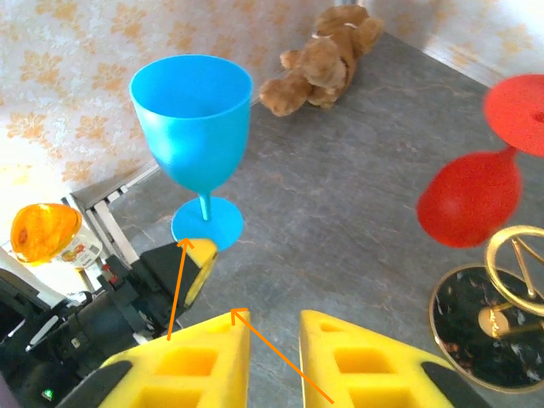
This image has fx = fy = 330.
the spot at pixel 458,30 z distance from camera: 620 mm
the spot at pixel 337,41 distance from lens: 595 mm
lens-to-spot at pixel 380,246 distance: 512 mm
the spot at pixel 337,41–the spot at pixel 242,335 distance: 622 mm
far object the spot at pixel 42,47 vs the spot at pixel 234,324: the spot at pixel 42,47
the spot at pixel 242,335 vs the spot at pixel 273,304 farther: the spot at pixel 273,304
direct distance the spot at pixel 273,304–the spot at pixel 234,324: 426 mm
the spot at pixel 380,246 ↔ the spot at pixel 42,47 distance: 560 mm
